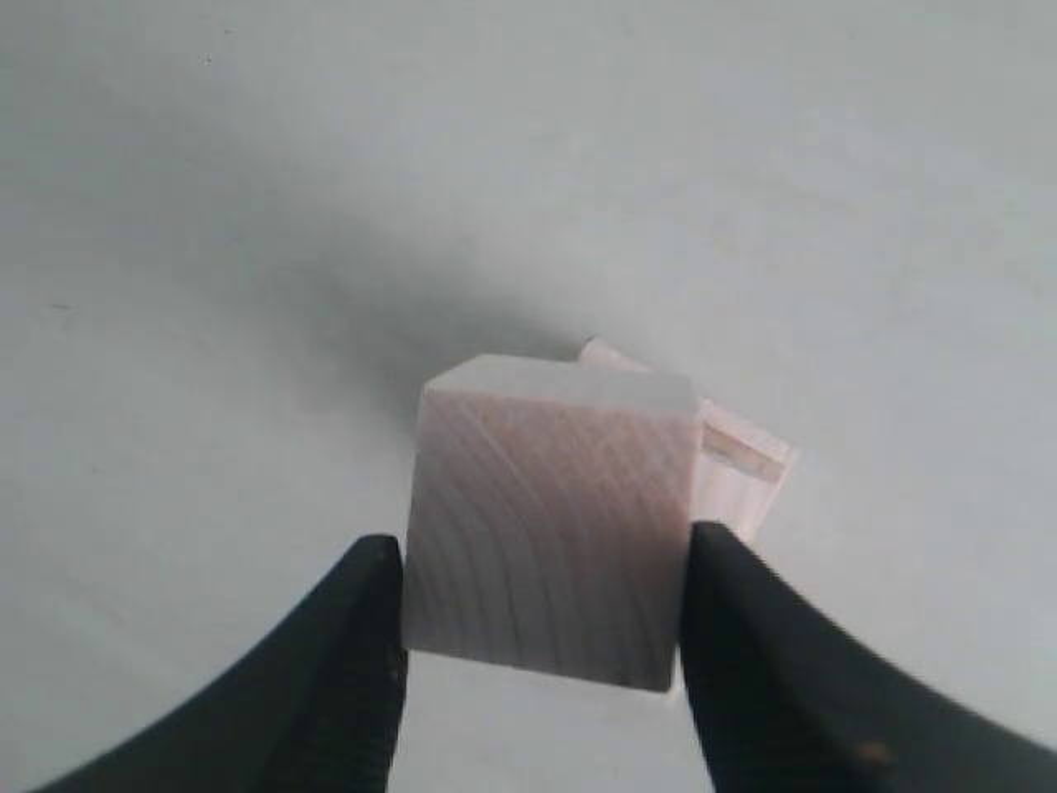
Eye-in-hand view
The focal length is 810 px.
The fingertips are 238 mm off the table.
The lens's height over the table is 359 mm.
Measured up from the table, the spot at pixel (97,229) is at 0 mm.
